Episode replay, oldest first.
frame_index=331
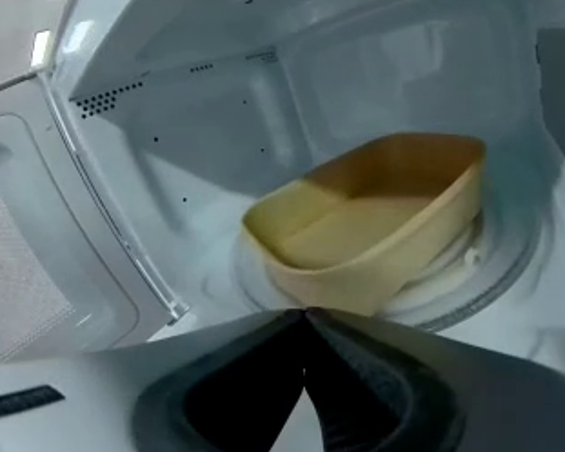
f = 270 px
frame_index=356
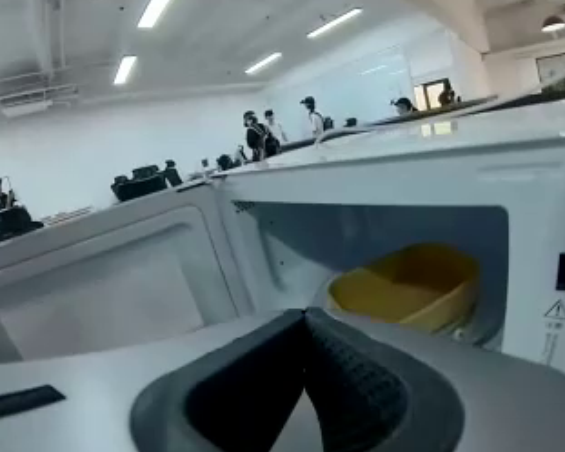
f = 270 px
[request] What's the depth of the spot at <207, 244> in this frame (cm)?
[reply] 33.6
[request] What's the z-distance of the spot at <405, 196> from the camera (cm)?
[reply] 16.0
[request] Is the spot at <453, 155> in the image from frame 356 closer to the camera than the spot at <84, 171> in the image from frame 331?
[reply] Yes.
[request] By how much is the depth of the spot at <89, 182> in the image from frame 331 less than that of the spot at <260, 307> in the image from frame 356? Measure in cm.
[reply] 19.5
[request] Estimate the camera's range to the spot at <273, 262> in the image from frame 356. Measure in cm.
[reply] 39.5
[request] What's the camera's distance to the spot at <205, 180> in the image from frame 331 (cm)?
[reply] 28.4
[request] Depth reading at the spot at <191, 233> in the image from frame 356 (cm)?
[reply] 32.4
